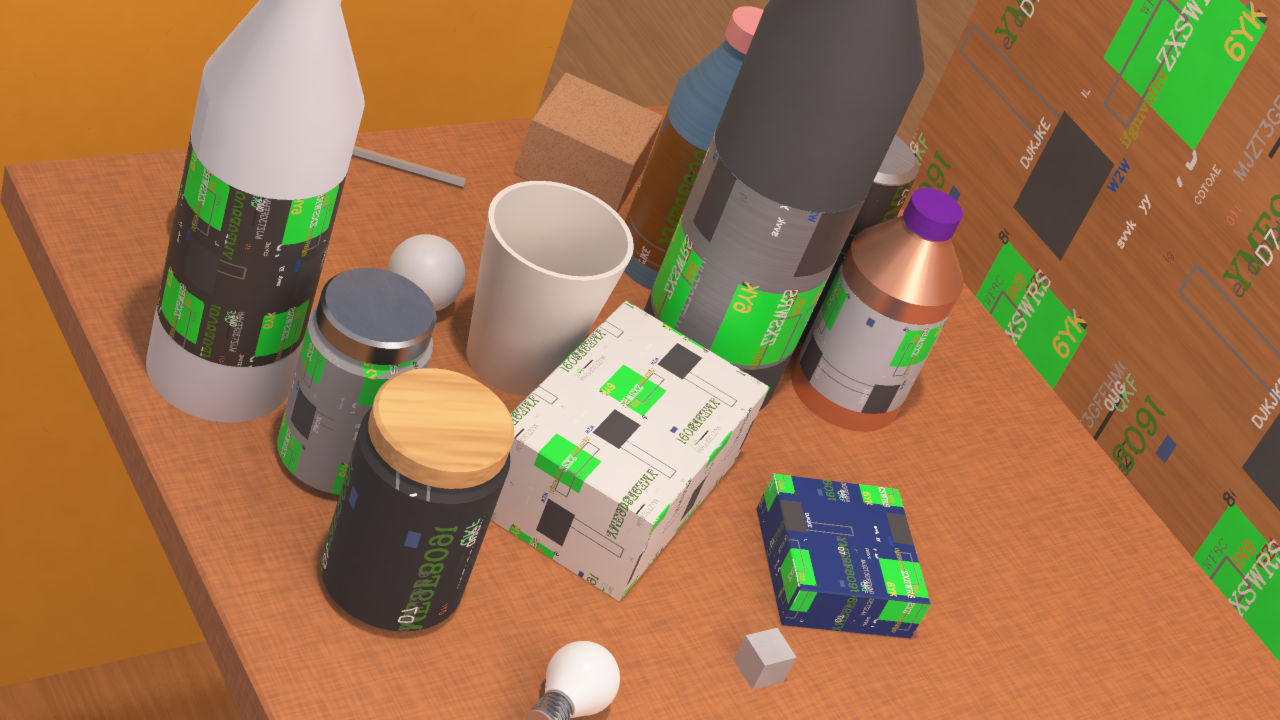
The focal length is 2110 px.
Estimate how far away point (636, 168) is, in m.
1.301
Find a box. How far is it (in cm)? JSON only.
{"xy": [589, 141], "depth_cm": 128.0}
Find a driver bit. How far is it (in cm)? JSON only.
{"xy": [408, 167], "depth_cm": 127.4}
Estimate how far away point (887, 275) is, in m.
1.161
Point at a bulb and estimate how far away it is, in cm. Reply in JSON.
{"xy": [577, 682], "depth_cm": 98.7}
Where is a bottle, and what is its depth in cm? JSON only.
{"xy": [882, 316], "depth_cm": 117.0}
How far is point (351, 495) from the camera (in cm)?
97.5
